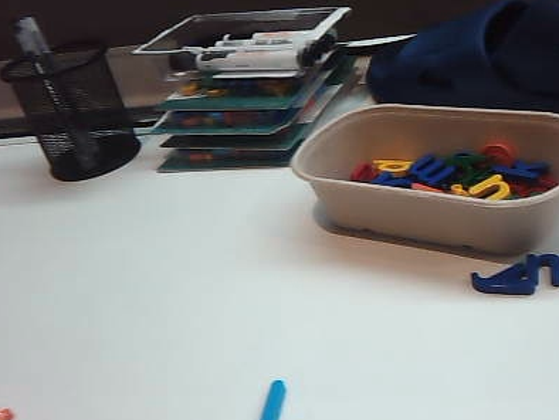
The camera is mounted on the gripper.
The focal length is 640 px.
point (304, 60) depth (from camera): 0.56 metres
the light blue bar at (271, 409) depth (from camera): 0.31 metres
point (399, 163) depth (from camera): 0.48 metres
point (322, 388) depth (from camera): 0.33 metres
